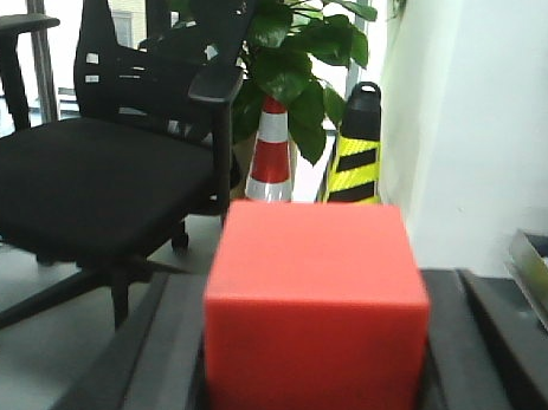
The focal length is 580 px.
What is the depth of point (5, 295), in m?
1.54
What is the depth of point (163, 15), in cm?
144.2
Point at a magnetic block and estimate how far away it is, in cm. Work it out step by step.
Location: (318, 305)
Opposite edges: (206, 327), (425, 327)
Apparent size = 425 - 206 = 219 px
Physical size: about 3.0 cm
Distance from the camera = focal length * physical size / apparent size = 580 * 3.0 / 219 = 7.9 cm
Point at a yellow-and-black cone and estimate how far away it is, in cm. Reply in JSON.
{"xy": [355, 164], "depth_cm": 152.1}
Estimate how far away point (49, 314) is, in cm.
149.2
